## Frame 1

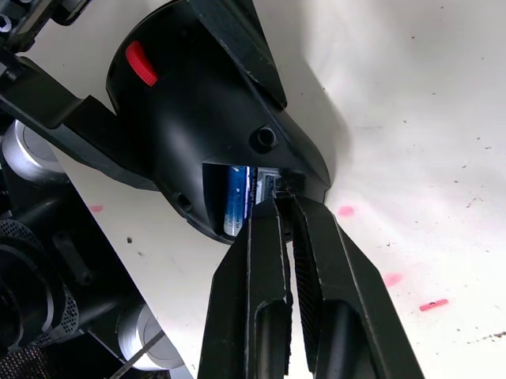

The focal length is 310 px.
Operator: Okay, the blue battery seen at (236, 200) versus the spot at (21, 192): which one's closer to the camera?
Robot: the blue battery seen at (236, 200)
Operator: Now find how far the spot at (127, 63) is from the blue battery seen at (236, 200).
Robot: 6.6 centimeters
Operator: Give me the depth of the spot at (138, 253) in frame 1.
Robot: 16.9 centimeters
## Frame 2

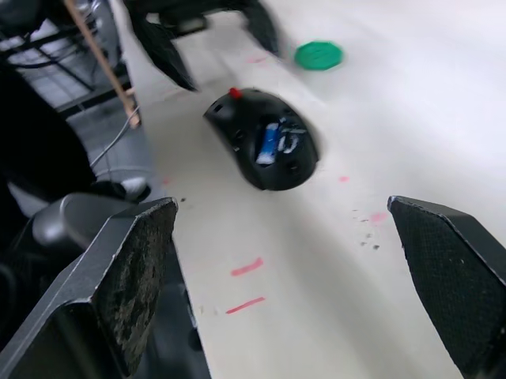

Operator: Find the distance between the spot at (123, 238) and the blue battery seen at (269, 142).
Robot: 16.0 centimeters
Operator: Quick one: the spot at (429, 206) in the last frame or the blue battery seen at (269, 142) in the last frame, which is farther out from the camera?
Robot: the blue battery seen at (269, 142) in the last frame
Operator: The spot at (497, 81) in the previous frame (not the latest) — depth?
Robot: 10.6 centimeters
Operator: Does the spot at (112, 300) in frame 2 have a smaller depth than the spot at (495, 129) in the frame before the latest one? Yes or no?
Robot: yes
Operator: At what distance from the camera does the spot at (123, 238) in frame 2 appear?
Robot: 6.6 centimeters
